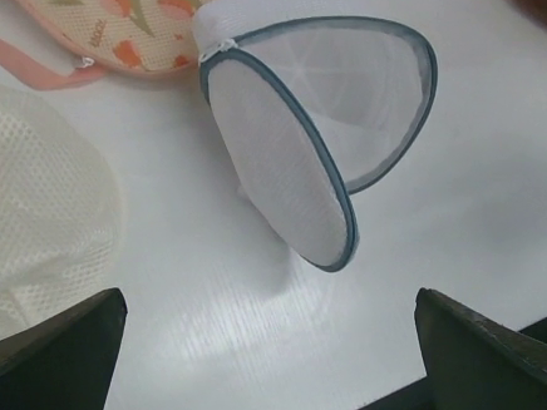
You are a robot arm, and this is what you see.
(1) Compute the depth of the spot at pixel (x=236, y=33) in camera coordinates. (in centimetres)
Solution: 31.5 cm, roughly.
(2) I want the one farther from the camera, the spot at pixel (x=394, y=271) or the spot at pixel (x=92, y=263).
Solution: The spot at pixel (x=394, y=271), by depth.
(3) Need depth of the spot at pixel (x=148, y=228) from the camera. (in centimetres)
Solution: 37.5 cm or so.
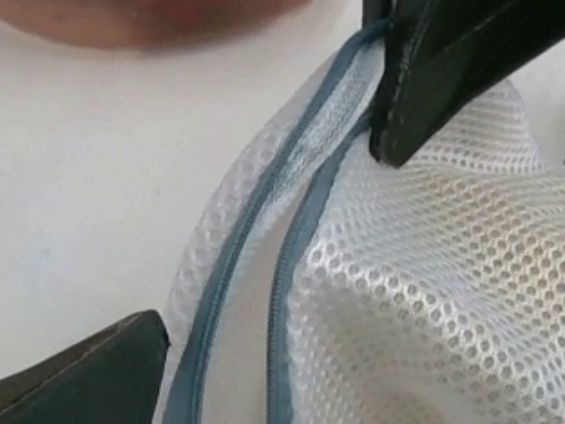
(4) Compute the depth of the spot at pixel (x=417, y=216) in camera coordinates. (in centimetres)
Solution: 19.5 cm, roughly.
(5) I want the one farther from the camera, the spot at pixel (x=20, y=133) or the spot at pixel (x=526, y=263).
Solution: The spot at pixel (x=20, y=133), by depth.
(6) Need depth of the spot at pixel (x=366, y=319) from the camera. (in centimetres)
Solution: 17.4 cm or so.
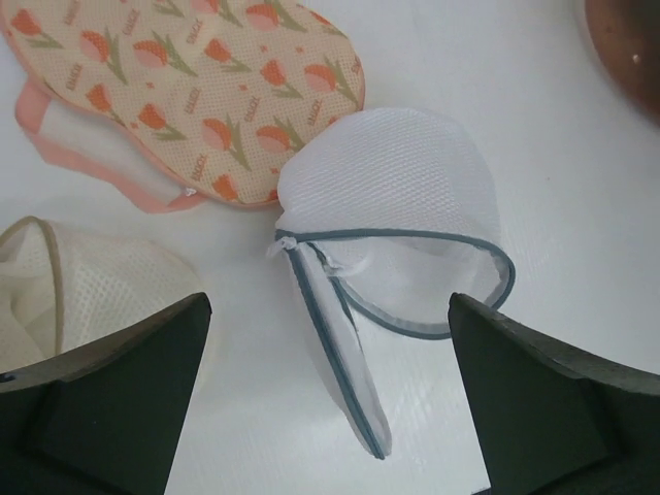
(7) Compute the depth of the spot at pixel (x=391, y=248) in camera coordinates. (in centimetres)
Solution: 37.1 cm, roughly.
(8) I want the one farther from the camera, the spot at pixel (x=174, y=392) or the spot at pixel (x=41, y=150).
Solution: The spot at pixel (x=41, y=150), by depth.
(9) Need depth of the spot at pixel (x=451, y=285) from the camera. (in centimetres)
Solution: 37.5 cm or so.
